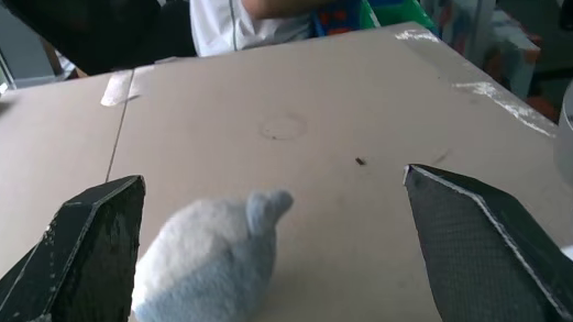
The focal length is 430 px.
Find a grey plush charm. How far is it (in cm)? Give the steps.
Position in the image: (206, 269)
Opposite edges: (152, 245), (269, 278)
Size in the image = sqrt((269 - 152)**2 + (278 - 245)**2) = 122 px
Real size ~ 6.2 cm
Distance = focal length * real size / size in the image = 430 * 6.2 / 122 = 21.9 cm
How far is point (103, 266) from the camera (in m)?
0.071
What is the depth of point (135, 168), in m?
0.407
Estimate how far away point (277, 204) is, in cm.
22.0
